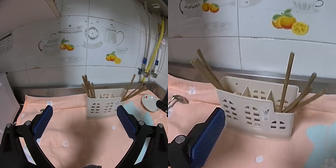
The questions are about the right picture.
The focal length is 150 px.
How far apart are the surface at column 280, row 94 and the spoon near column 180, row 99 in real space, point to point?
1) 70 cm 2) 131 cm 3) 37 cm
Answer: 3
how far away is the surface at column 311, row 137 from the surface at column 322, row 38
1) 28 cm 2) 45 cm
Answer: 1
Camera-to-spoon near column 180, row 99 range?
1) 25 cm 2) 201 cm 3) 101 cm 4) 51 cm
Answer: 4
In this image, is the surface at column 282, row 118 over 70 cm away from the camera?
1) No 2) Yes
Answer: 1
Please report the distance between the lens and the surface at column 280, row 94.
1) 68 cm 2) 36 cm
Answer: 2
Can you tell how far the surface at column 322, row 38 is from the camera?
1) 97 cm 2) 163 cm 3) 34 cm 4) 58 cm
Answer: 3
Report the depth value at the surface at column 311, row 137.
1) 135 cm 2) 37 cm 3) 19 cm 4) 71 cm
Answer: 2
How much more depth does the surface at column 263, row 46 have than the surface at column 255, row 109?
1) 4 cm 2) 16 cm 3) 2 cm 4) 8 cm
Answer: 4
